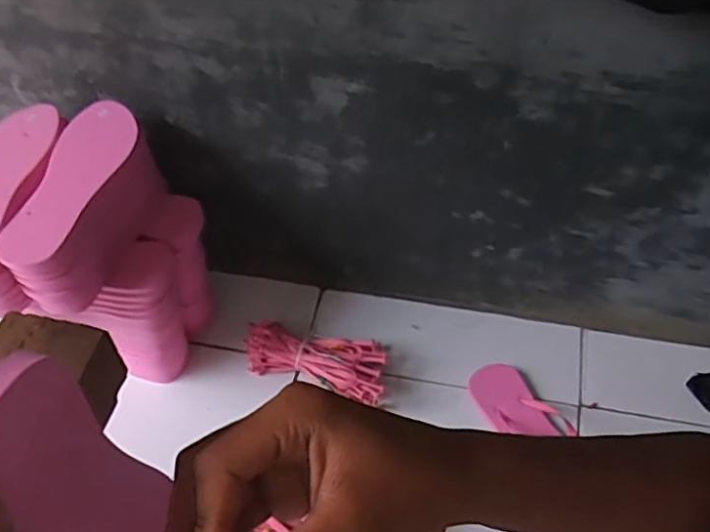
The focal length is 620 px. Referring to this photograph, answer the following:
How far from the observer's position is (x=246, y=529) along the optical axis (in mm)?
266

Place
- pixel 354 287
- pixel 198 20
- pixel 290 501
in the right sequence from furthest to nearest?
pixel 354 287 > pixel 198 20 > pixel 290 501

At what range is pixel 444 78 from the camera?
662mm

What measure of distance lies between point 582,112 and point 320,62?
280 mm

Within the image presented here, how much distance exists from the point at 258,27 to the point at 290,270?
401mm

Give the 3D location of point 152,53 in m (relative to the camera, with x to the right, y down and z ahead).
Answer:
(-0.234, -0.245, 0.723)

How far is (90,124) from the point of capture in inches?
29.68

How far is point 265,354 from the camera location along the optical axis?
87.2 centimetres

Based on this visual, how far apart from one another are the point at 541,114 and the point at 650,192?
16.0cm

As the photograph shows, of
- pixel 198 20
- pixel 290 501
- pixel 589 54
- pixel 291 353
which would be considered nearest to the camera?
pixel 290 501

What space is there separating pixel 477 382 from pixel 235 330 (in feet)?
1.206

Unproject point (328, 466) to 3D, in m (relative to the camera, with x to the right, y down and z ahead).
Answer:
(-0.010, 0.079, 0.239)

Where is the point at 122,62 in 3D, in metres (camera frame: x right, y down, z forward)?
(-0.277, -0.241, 0.745)

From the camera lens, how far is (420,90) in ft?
2.239

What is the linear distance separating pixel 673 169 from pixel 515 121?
0.175 m

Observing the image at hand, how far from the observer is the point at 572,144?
0.686 metres

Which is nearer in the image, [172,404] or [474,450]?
[474,450]

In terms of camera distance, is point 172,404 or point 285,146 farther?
point 172,404

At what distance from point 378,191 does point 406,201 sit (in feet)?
0.128

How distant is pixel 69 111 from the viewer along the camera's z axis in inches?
31.93

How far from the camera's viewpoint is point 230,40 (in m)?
0.685

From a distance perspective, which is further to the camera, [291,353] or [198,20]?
[291,353]

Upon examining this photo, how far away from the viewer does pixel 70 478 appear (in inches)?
9.66
